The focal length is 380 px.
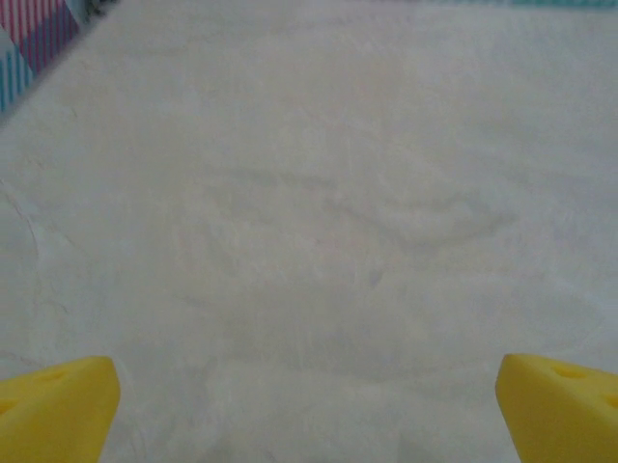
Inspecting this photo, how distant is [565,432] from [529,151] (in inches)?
7.80

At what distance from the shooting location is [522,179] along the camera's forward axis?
214mm

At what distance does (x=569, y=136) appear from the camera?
0.764 feet

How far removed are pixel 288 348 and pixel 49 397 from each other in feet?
0.34

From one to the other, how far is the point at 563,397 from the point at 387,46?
0.943 feet

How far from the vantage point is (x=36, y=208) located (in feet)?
0.70

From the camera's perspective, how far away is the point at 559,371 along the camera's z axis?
78mm

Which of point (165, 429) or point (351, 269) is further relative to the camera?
point (351, 269)

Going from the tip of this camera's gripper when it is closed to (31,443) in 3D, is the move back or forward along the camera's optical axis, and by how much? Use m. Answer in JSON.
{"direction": "back", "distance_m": 0.028}

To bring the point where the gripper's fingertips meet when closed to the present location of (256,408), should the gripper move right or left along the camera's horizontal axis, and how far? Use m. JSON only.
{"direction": "left", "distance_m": 0.020}

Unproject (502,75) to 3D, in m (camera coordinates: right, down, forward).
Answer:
(0.144, -0.113, 0.271)

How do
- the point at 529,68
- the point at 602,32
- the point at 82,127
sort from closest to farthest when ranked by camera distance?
the point at 82,127 < the point at 529,68 < the point at 602,32

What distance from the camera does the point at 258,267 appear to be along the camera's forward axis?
18.8cm

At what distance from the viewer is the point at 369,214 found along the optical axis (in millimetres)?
203

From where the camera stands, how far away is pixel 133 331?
0.561 ft

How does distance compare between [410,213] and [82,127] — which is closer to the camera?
[410,213]

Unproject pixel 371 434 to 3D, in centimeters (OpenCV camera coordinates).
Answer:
(2.6, 7.8, 14.4)

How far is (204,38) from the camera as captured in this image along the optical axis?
31.3 centimetres

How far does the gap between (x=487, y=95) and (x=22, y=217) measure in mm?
300

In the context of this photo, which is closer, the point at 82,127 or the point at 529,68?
the point at 82,127

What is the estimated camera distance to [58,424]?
72mm

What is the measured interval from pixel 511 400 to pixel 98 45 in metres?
0.37

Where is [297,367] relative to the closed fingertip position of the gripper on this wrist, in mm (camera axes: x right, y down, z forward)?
(-3, 22, 67)

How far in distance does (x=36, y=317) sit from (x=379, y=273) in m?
0.16

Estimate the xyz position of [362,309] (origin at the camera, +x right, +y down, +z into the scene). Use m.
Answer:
(0.027, 0.035, 0.173)

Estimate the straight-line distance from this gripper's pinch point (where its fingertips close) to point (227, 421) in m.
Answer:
0.07

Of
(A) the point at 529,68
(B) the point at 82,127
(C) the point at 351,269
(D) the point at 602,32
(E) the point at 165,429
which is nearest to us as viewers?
(E) the point at 165,429
